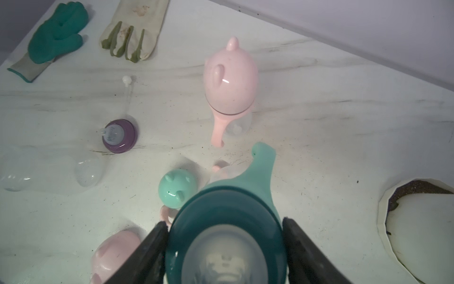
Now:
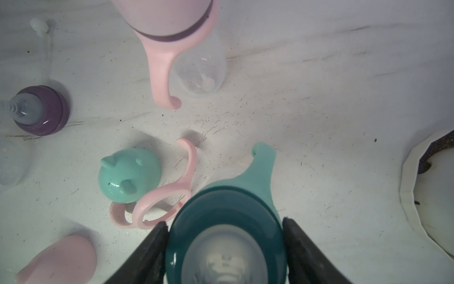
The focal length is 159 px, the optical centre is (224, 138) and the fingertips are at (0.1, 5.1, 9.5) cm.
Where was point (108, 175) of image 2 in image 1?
[167, 186]
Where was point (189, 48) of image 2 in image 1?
[237, 118]
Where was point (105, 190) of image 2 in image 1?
[163, 197]
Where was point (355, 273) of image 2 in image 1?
out of view
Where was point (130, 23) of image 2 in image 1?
[209, 103]
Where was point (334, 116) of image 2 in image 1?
[326, 160]
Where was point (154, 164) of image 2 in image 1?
[194, 182]
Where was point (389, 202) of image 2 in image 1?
[369, 231]
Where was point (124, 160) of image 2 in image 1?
[178, 177]
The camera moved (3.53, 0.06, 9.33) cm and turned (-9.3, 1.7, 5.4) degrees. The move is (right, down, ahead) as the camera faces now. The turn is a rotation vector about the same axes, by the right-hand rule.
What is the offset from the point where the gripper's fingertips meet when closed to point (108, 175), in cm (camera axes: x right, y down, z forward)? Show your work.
In image 1: (167, 186)
Lens distortion: small
Corrected for the turn = (167, 186) rotated by (9.3, -1.7, -5.4) degrees = (167, 164)
Parallax in x = 167 − 108 = 59 px
Pixels from centre = 167 − 224 = -57 px
Depth = (focal length × move right − pixels from centre × move ahead) ÷ parallax = (159 × 3.53 − (-57) × 9.33) ÷ 59 = (561.27 − (-531.81)) ÷ 59 = 1093.08 ÷ 59 = 18.5 cm
Right of the camera ≈ -13.4 cm
Down from the camera ≈ 4.0 cm
From the fingertips = (right, down, depth) − fingertips = (-13.4, 4.0, 18.5) − (0.1, 5.1, 9.5) = (-13.5, -1.1, 9.0) cm
Between the fingers? no
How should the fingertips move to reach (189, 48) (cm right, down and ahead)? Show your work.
In image 1: (237, 118)
Lens distortion: small, but non-square pixels can throw off triangulation
Depth ≈ 12.1 cm
Right of the camera ≈ -2.7 cm
Down from the camera ≈ -6.4 cm
From the fingertips = (right, down, depth) − fingertips = (-2.7, -6.4, 12.1) − (0.1, 5.1, 9.5) = (-2.8, -11.5, 2.6) cm
Between the fingers? no
